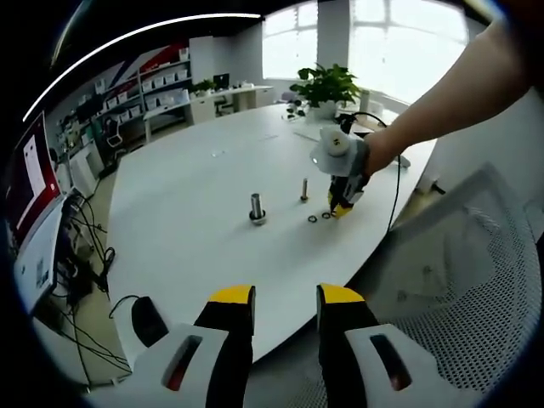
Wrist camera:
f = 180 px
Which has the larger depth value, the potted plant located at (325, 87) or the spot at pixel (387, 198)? potted plant located at (325, 87)
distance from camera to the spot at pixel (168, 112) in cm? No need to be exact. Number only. 372
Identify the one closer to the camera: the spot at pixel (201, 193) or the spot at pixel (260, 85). spot at pixel (201, 193)
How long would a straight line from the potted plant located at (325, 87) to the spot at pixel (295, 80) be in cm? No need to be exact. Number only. 283
